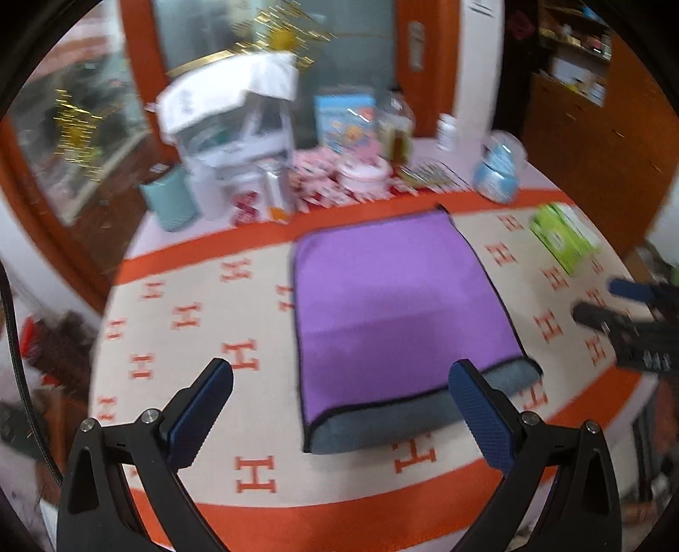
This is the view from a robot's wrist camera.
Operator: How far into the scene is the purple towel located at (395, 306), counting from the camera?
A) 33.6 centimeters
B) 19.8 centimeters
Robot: A
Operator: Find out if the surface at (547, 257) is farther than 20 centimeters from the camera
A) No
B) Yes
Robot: B
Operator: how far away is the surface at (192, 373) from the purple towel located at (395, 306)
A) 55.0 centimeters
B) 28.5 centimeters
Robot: B
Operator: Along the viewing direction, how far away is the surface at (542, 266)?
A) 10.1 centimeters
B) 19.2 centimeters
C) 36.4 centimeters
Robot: C
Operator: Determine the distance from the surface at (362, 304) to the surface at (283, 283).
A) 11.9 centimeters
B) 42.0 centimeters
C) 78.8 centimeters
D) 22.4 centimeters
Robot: A
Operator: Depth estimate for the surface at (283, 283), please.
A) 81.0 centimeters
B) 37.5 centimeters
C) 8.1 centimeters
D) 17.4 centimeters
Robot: B
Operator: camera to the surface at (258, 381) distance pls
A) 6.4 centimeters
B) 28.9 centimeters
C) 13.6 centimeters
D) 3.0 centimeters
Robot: B
